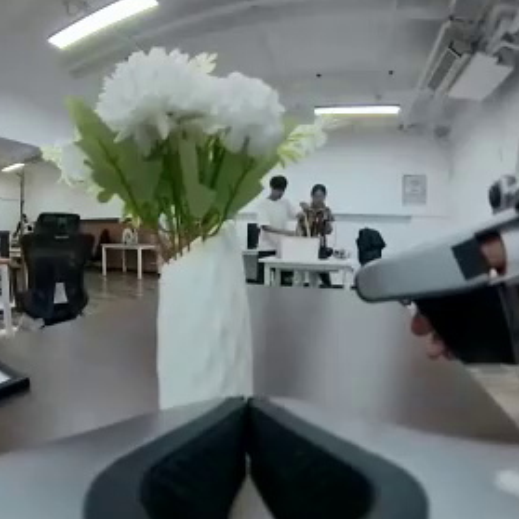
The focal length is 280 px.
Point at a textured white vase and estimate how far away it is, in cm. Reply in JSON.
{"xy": [205, 335], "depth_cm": 17.2}
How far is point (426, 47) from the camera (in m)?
2.524
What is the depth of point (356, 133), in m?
4.531
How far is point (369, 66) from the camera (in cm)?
313.0
